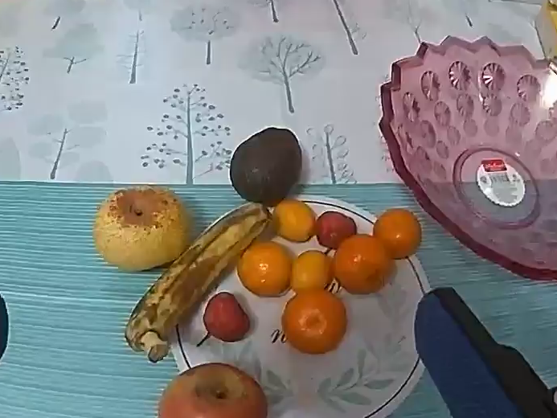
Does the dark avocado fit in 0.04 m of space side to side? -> No
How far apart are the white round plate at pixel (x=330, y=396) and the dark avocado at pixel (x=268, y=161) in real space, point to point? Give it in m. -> Close to 0.184 m.
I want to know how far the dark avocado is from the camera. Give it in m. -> 0.381 m, roughly.
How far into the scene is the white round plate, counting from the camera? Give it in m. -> That's 0.308 m.
